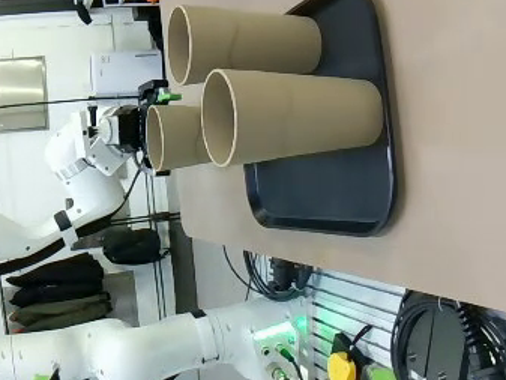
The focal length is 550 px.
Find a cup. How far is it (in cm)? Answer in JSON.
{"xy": [260, 116], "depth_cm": 43.6}
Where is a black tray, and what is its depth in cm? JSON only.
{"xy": [337, 191], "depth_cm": 58.5}
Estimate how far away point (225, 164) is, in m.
0.464
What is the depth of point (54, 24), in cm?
408.5
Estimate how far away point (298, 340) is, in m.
0.981
